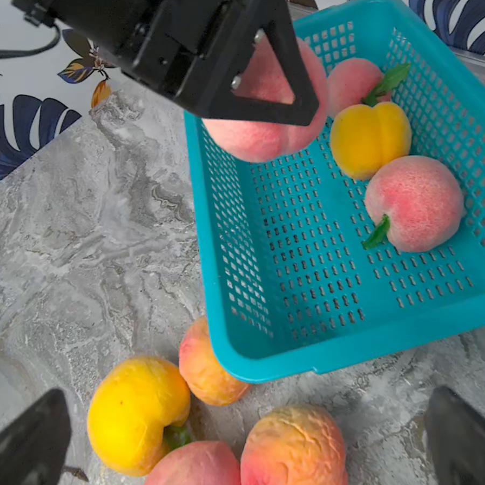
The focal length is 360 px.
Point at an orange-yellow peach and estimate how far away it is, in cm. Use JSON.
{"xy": [294, 456], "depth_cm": 22.9}
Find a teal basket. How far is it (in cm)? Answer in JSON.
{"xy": [319, 305], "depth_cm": 34.2}
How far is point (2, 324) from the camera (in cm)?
42.8
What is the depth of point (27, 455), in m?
0.077
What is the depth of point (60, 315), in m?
0.414
